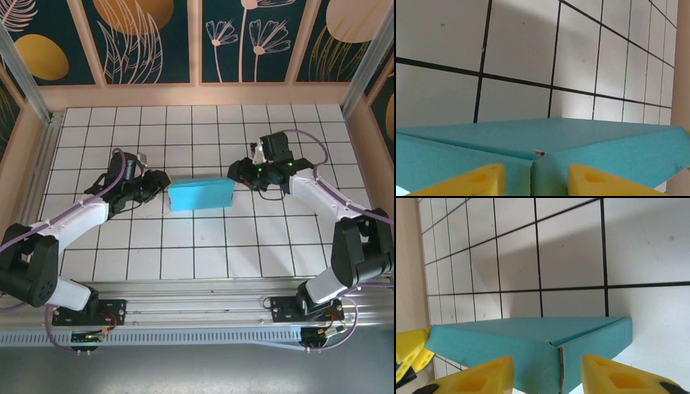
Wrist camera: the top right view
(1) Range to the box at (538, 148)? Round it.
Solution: about 0.11 metres
